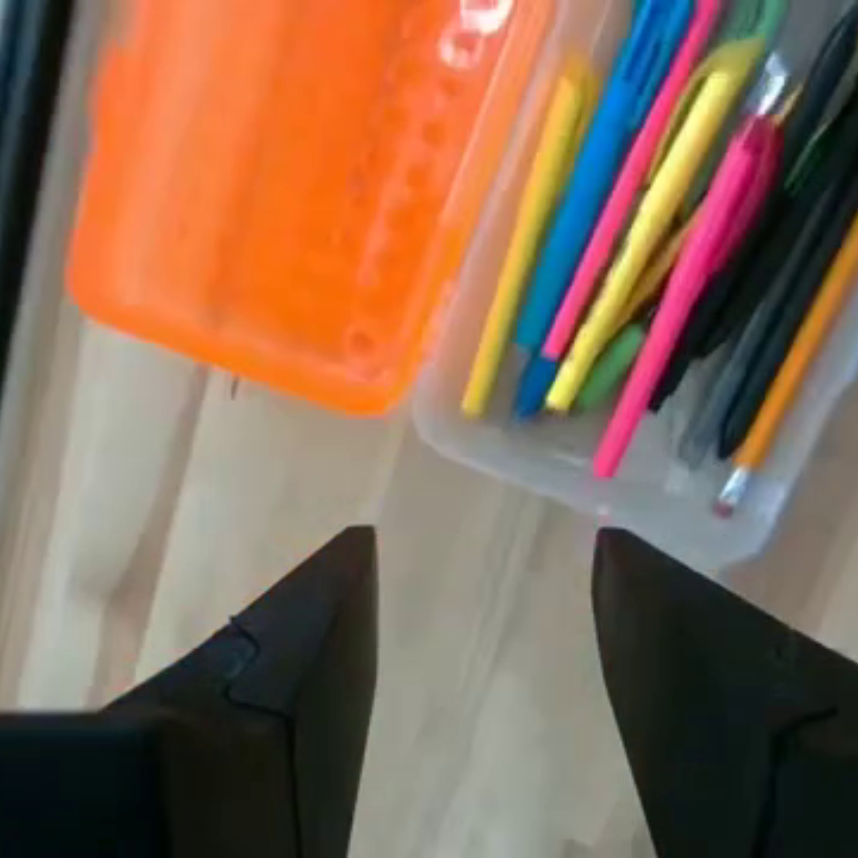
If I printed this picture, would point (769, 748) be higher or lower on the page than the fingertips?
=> lower
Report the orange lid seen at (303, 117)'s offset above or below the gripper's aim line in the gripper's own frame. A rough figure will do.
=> 7cm up
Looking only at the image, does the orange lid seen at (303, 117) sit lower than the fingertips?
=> no
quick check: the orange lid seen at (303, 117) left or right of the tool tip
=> left
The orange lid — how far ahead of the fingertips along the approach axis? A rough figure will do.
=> approximately 22cm
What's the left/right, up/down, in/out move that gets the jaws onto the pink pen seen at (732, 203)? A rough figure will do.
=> 9cm right / 4cm up / 17cm forward
